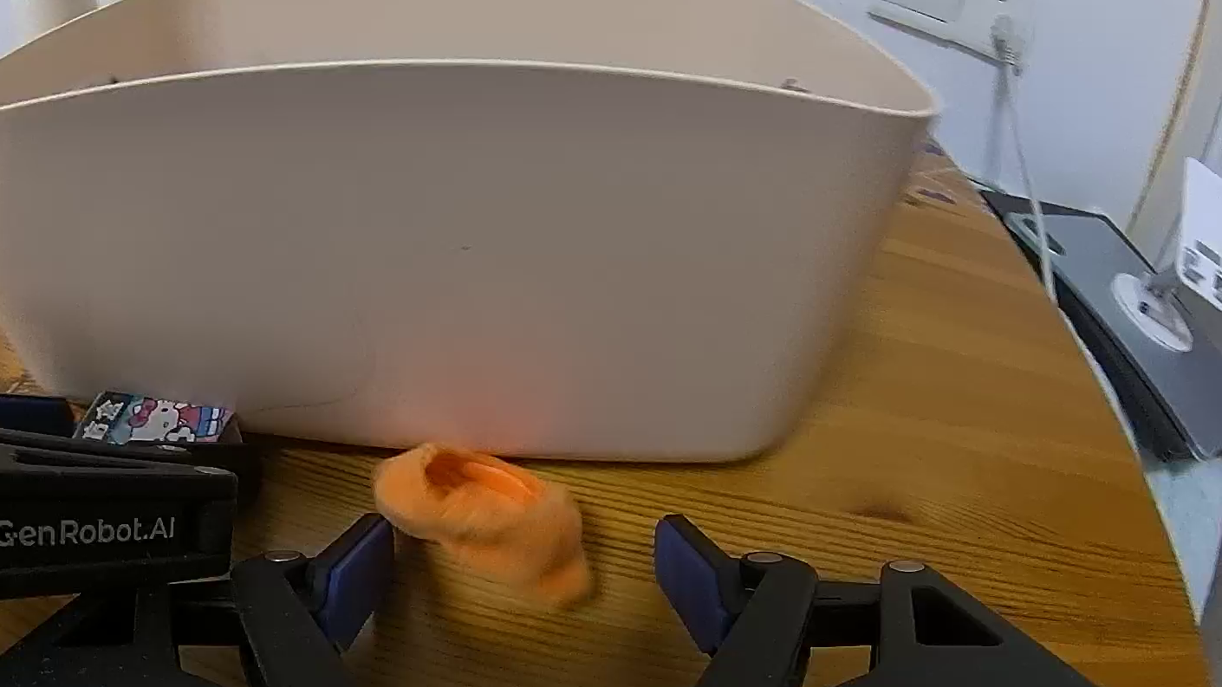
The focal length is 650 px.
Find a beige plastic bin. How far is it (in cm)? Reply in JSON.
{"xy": [491, 201], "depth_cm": 11.6}
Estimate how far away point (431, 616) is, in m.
0.15
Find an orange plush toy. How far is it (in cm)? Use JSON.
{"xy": [505, 521], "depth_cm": 14.7}
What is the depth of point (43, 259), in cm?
12.8
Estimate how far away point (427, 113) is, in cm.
10.3
